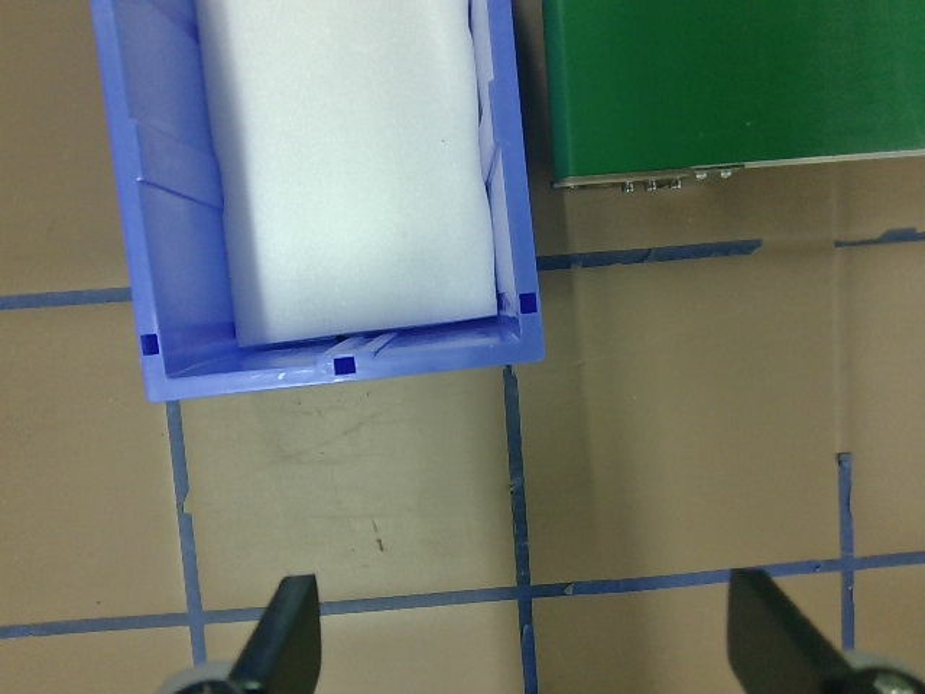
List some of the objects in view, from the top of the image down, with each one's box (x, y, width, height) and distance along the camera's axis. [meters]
- white foam sheet: [197, 0, 299, 346]; 0.424 m
- blue plastic bin: [92, 0, 451, 400]; 0.356 m
- green box: [543, 0, 382, 185]; 0.389 m

